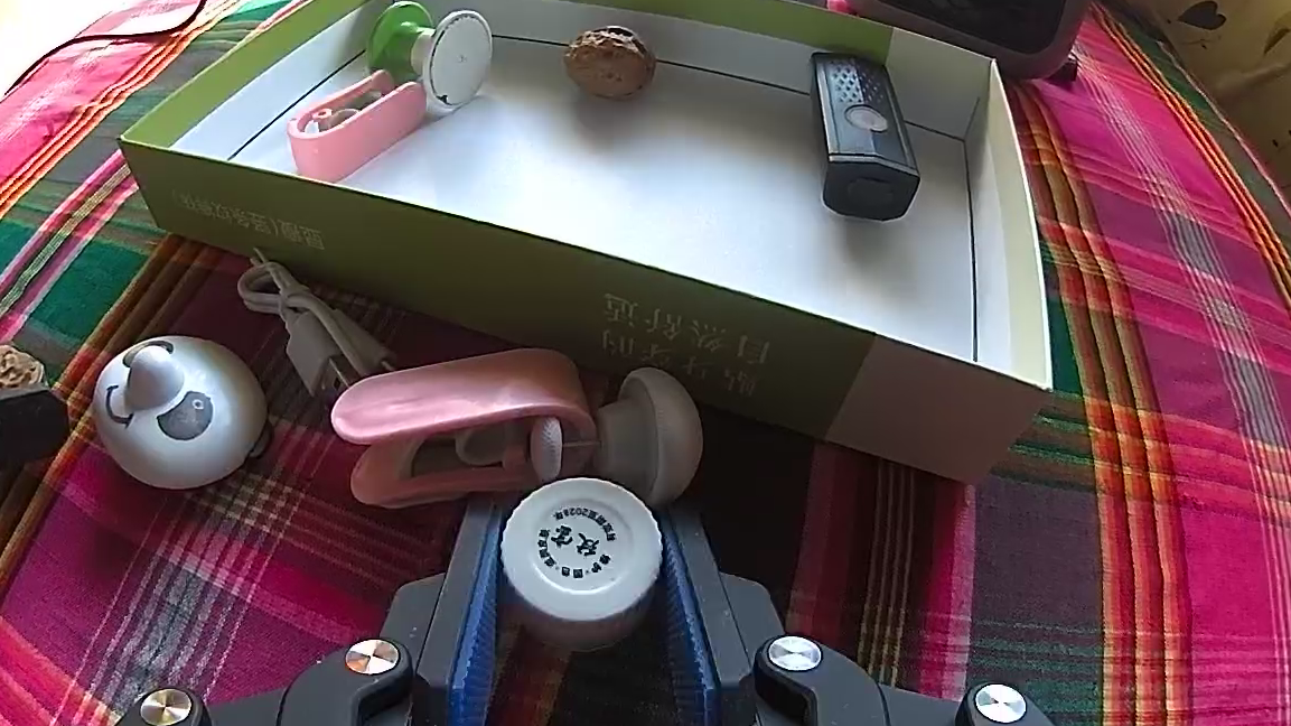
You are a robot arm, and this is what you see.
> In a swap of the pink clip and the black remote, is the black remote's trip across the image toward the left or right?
left
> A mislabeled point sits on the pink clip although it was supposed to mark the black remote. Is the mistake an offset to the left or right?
left
